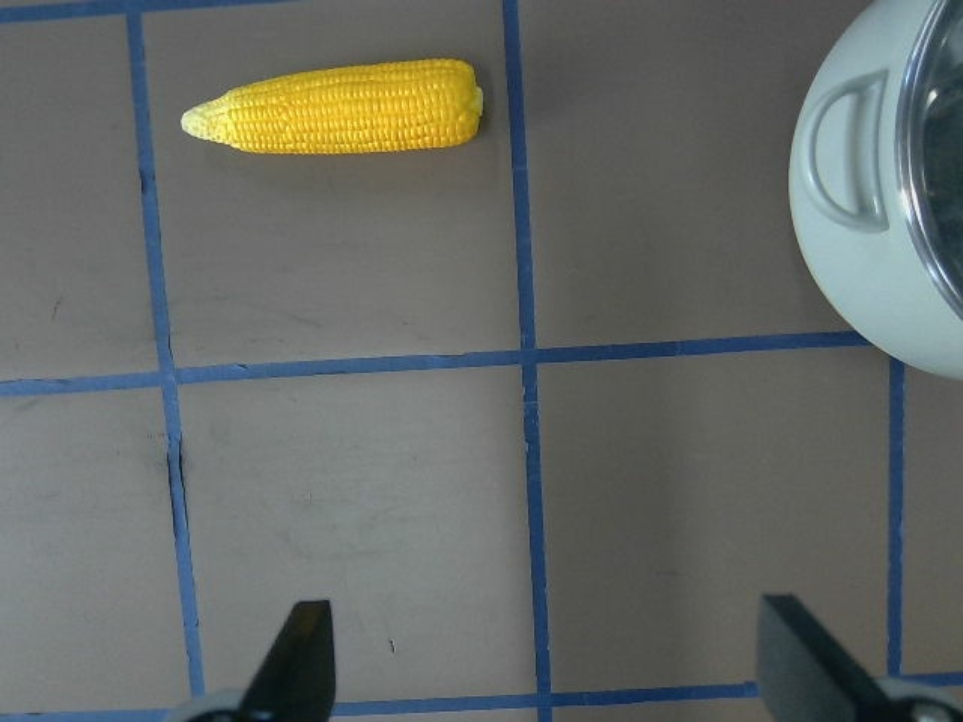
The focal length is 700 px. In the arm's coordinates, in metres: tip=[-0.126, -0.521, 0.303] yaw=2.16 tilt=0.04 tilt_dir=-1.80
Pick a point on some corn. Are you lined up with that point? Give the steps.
Corn: pixel (339, 109)
Where the gripper would land: (515, 413)
Gap right in the image ≈ -0.103 m
Gap up in the image ≈ 0.187 m
Image right, in the arm's axes = (cos(yaw), sin(yaw)) = (cos(2.16), sin(2.16)) = (-0.556, 0.831)
Image up, in the arm's axes = (-sin(yaw), cos(yaw)) = (-0.831, -0.556)
Move = gap right * image right + gap up * image up = -0.103 * (-0.556, 0.831) + 0.187 * (-0.831, -0.556) = (-0.098, -0.190) m
Goal = tip + move = (-0.126, -0.521) + (-0.098, -0.190) = (-0.224, -0.711) m
Distance to move = sqrt((-0.098)^2 + (-0.190)^2) = 0.214 m
Lined up (within 0.02 m)? 0.214 >= 0.02, so no
